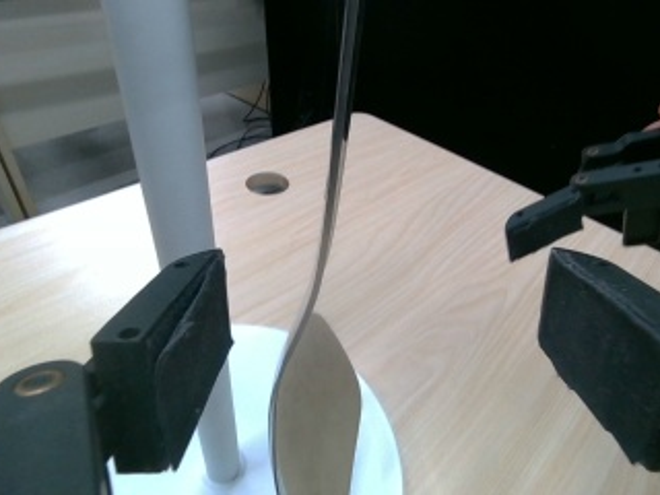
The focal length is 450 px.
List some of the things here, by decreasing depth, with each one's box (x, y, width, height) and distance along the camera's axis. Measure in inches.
white stand: [111, 326, 291, 169], 12.5 in
white stand: [103, 0, 138, 483], 4.3 in

